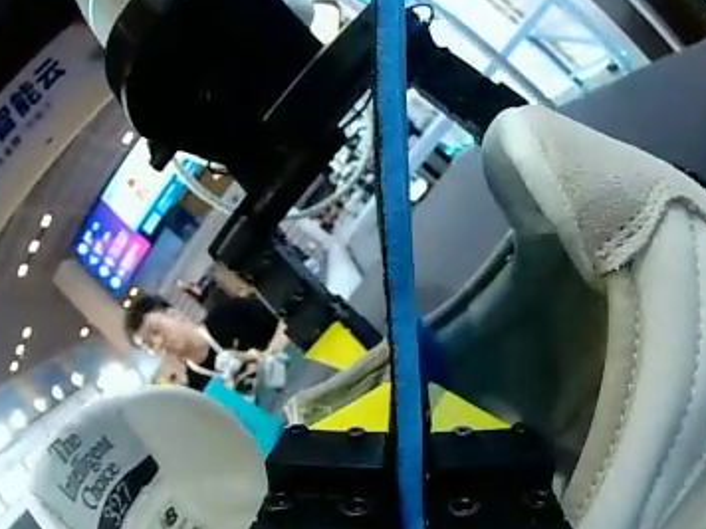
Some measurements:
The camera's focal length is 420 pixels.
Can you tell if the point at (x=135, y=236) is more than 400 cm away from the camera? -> yep
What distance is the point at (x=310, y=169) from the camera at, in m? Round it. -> about 0.16 m
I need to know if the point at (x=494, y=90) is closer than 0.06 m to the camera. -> nope
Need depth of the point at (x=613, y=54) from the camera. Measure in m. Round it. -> about 2.01 m
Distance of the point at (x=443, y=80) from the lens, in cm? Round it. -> about 15 cm
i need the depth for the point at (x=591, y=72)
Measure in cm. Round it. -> about 255 cm
